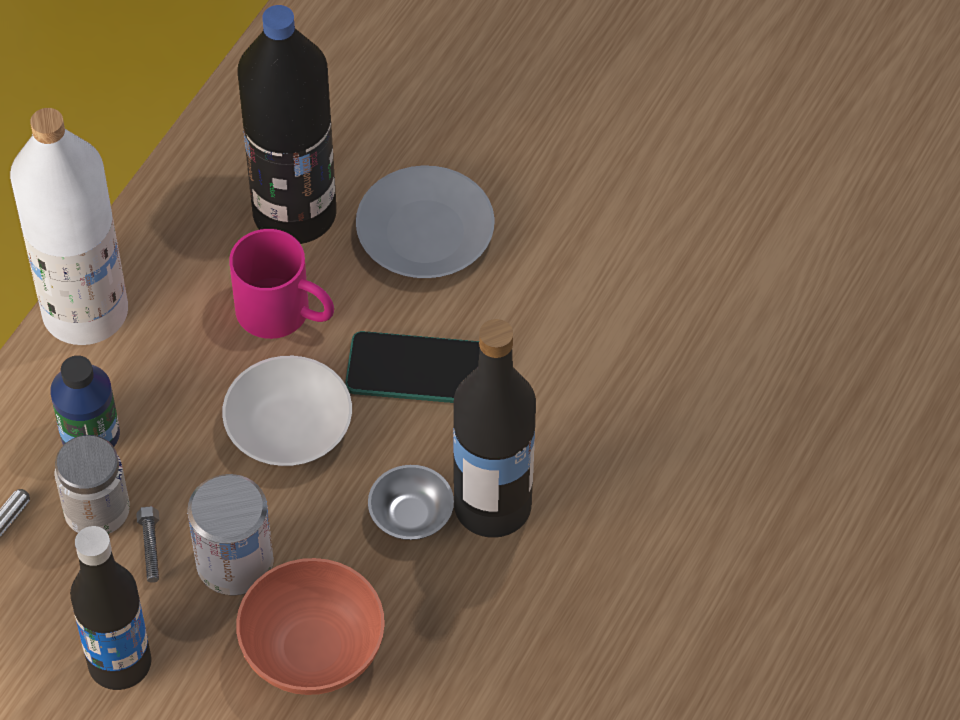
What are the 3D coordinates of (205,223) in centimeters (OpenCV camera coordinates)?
(-28.5, -14.2, 287.9)

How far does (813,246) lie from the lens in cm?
286.7

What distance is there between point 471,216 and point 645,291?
0.199 metres

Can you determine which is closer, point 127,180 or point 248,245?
point 248,245

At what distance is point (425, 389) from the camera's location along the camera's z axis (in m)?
2.759

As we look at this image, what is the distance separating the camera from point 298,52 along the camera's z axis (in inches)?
104.41

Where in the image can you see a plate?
(425,221)

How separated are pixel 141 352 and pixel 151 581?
26.7 cm

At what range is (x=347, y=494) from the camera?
270.3 cm

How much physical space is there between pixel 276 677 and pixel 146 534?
0.202 meters

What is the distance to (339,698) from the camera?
101.70 inches

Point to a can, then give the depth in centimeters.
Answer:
(230, 533), 255.2 centimeters

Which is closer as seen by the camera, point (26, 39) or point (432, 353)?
point (432, 353)

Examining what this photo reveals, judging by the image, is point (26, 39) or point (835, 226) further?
point (26, 39)

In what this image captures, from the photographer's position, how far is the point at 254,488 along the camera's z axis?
8.460 ft

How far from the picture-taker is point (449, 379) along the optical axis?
2766mm

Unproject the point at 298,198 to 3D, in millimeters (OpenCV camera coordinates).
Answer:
(-183, -163, 2799)

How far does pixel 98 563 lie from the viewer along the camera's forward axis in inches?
95.02

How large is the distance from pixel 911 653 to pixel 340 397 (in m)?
0.609
